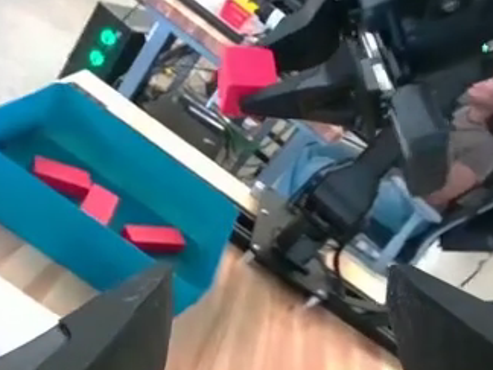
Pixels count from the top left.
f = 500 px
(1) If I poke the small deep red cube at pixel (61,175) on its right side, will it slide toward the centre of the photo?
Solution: No
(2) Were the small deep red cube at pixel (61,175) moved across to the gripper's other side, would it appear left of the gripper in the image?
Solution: No
